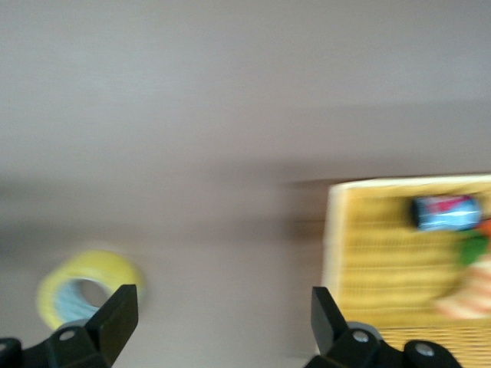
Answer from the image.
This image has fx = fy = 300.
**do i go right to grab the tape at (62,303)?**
nope

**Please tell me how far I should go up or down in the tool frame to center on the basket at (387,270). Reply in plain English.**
In the gripper's frame, the vertical correction needed to align with the basket at (387,270) is 96 millimetres down.

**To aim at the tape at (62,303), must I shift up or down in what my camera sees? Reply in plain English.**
In this camera frame, the fingers aim at the tape at (62,303) once they move down.

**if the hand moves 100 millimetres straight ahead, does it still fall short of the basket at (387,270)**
yep

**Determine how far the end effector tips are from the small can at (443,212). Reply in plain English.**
The separation between the fingertips and the small can at (443,212) measures 329 millimetres.

